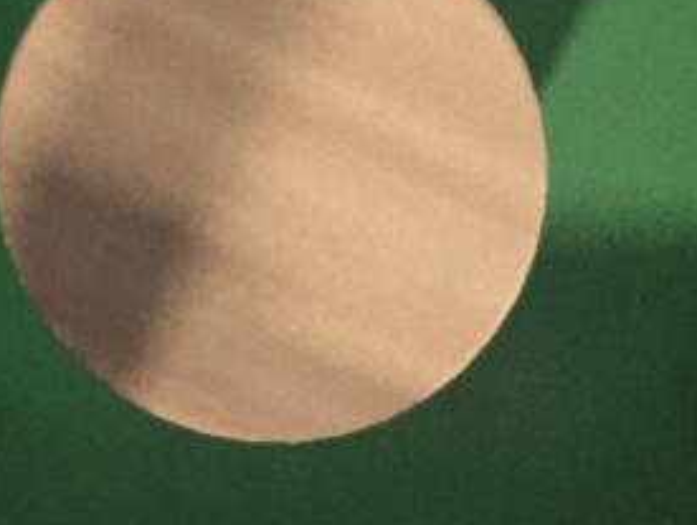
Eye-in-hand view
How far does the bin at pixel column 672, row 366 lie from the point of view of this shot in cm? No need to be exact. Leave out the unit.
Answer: 17
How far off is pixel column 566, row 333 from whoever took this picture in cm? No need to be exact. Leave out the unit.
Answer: 17
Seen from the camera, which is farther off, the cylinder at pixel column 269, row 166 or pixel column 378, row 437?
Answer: pixel column 378, row 437
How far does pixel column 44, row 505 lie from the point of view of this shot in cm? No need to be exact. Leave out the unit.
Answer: 19
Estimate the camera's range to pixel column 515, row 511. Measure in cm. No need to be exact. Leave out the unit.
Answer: 18
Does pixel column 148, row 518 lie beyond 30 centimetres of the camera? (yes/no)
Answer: no
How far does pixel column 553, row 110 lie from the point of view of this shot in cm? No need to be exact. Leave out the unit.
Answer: 17
